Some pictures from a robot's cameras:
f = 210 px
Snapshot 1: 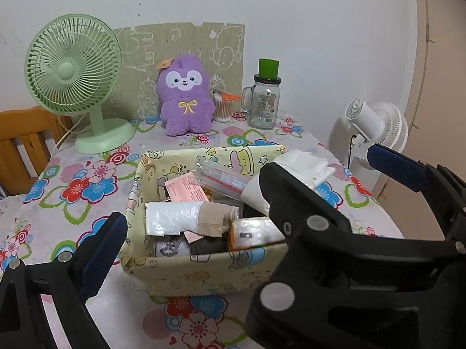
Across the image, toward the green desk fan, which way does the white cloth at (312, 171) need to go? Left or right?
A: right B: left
B
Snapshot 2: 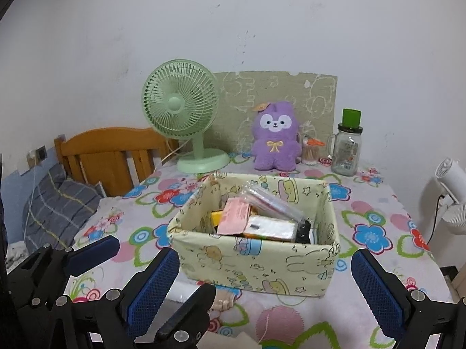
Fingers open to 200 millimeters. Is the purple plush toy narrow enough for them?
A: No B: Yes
B
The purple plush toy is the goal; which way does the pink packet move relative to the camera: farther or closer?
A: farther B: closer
A
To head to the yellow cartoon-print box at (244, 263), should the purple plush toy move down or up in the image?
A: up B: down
B
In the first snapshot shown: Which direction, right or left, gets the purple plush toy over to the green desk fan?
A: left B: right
A
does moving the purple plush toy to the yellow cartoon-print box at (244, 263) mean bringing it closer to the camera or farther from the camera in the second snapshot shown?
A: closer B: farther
A
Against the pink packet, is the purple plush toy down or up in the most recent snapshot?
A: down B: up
B
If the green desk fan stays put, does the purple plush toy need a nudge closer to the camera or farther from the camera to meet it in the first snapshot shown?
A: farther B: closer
B
